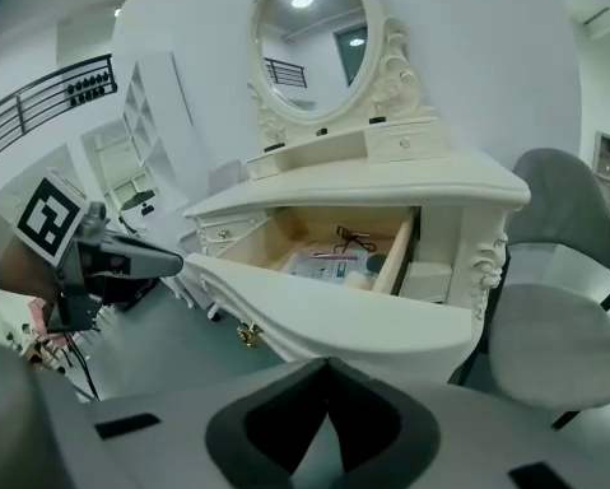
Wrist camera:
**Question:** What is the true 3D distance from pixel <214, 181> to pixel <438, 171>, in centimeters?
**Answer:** 131.6 cm

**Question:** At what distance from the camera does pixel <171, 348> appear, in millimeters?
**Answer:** 1174 mm

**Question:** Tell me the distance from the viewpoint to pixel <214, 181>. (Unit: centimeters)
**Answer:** 124.0 cm

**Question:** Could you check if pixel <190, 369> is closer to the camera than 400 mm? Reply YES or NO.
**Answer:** NO

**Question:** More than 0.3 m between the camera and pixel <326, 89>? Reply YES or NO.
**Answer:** YES

